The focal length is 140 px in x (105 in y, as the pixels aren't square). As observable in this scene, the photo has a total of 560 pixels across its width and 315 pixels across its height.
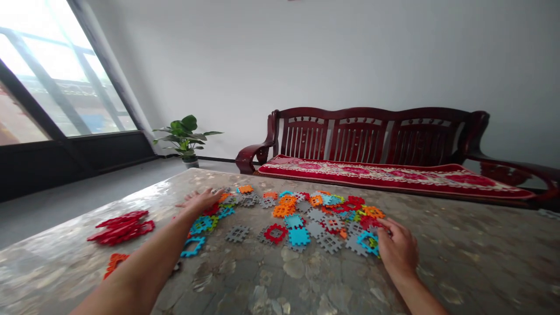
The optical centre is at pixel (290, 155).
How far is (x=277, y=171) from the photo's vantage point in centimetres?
100.4

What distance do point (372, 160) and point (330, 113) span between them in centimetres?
70.5

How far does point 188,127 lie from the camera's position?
160.4 centimetres

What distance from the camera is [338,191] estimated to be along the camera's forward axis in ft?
1.918

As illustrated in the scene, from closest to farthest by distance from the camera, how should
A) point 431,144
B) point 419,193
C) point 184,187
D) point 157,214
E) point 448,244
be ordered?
point 448,244, point 157,214, point 184,187, point 419,193, point 431,144

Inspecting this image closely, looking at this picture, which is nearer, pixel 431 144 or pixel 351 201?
pixel 351 201

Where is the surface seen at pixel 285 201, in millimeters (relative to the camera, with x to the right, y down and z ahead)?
(-17, 221, 495)

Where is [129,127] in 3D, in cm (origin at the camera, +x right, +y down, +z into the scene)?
(-576.3, -134.5, 492.4)

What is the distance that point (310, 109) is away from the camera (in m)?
1.324

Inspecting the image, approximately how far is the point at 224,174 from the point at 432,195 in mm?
1143

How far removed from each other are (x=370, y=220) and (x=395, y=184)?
0.604 meters

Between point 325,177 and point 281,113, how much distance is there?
36.38 inches

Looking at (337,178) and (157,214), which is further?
(337,178)

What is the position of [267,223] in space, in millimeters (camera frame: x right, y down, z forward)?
(-69, 269, 412)

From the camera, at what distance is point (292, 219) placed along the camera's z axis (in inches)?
16.55

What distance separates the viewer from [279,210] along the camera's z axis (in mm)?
459

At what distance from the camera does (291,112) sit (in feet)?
4.425

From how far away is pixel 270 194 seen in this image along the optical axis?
0.550 m

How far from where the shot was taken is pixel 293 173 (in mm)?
968

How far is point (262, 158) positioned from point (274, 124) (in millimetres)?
460

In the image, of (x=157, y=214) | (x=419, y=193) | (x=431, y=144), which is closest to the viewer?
(x=157, y=214)

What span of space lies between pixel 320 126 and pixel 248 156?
0.793 meters

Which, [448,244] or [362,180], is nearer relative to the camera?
[448,244]
